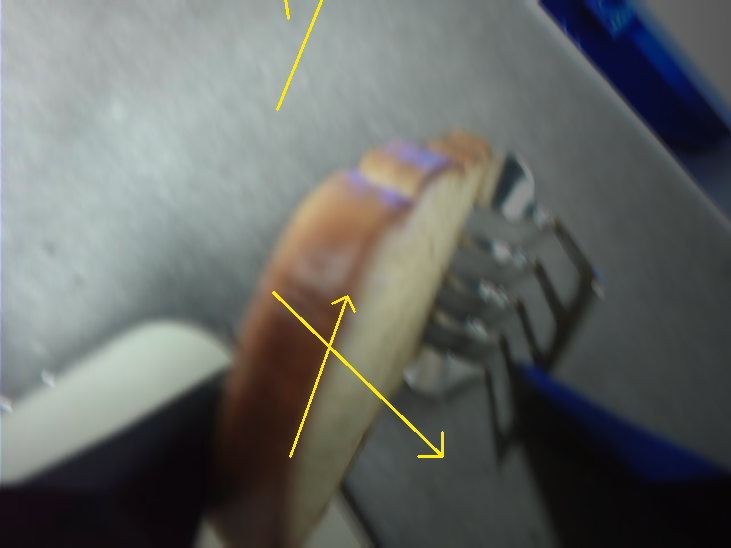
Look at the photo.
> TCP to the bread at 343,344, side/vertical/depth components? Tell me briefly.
It needs 0.5cm left, 3.1cm up and 3.8cm back.
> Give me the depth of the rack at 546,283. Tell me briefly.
About 22.0cm from the camera.
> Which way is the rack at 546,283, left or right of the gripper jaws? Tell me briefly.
right
